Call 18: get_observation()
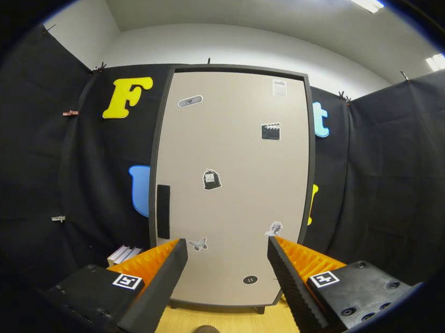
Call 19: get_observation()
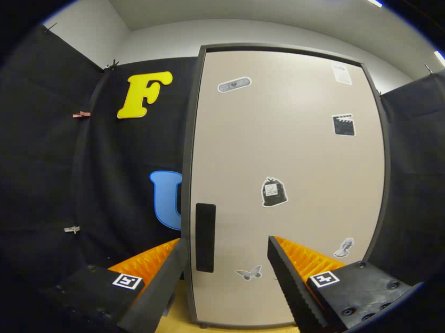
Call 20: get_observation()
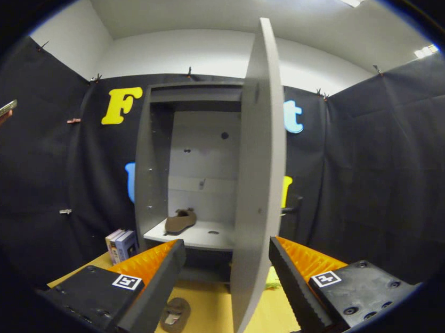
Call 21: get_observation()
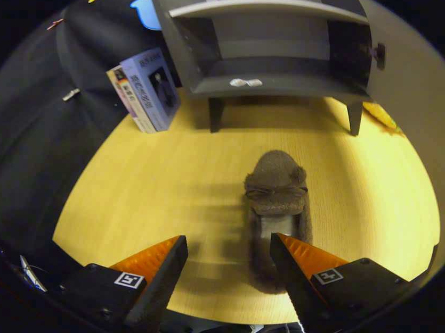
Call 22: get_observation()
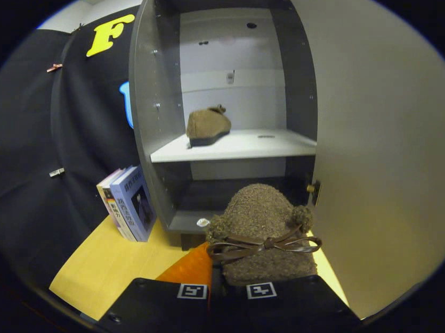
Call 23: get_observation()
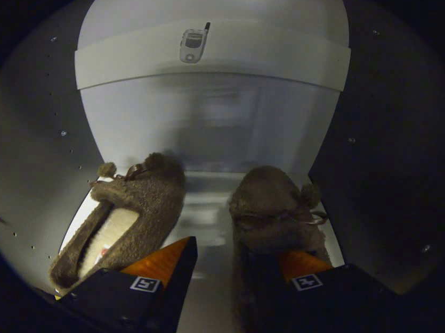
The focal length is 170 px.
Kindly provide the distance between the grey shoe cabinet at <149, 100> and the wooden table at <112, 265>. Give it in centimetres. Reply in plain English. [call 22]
The wooden table at <112, 265> lies at a distance from the grey shoe cabinet at <149, 100> of about 52.7cm.
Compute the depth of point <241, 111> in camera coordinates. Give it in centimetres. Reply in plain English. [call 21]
Measured from the camera, point <241, 111> is 42.9cm away.
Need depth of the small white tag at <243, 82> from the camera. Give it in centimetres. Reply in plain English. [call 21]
Looking through the camera, the small white tag at <243, 82> is about 29.1cm away.
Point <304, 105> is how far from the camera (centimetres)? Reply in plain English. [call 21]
Point <304, 105> is at a depth of 40.3cm.
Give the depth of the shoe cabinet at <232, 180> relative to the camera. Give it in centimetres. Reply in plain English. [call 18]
In camera coordinates, the shoe cabinet at <232, 180> has a depth of 37.6cm.
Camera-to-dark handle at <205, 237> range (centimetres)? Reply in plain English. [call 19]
The z-distance from the camera to the dark handle at <205, 237> is 25.2cm.
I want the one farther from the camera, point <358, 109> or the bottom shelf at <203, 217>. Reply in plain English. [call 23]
Out of point <358, 109> and the bottom shelf at <203, 217>, the one further from the camera is the bottom shelf at <203, 217>.
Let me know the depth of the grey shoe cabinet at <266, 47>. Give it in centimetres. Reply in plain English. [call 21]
Along the camera's viewing axis, the grey shoe cabinet at <266, 47> is 39.3cm out.
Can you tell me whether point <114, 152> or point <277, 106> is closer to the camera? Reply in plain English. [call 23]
Of point <114, 152> and point <277, 106>, nearest the camera position is point <277, 106>.
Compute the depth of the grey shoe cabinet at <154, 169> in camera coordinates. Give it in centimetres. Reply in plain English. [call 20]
From the look of it, the grey shoe cabinet at <154, 169> is 64.0cm from the camera.
